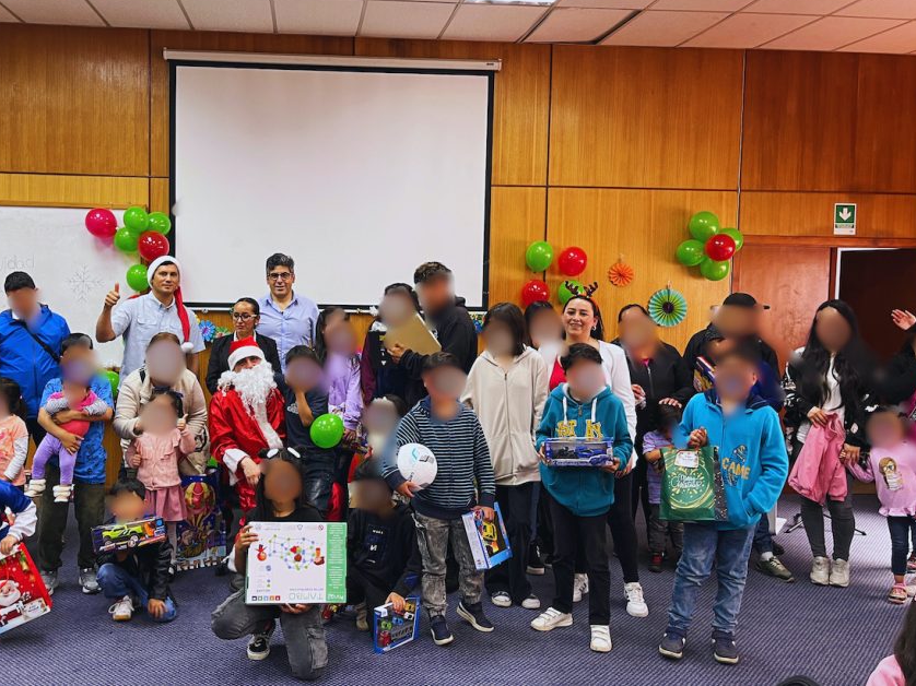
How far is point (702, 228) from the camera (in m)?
5.379
